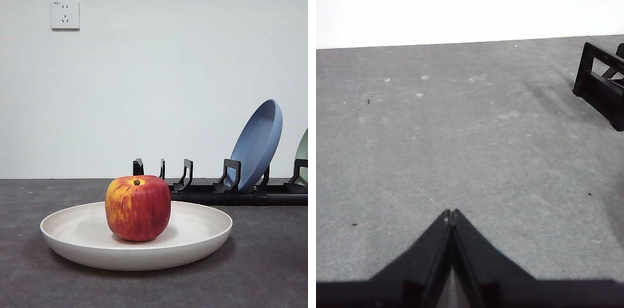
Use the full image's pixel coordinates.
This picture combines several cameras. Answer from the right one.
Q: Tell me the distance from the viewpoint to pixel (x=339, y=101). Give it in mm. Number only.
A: 462
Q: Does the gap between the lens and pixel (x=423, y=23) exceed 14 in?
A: Yes.
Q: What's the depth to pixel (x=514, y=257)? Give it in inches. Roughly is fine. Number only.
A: 10
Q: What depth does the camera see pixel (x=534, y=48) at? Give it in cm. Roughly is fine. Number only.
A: 71
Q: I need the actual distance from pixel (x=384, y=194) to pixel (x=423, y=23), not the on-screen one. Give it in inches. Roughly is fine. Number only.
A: 20
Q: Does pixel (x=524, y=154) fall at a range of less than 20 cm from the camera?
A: No.
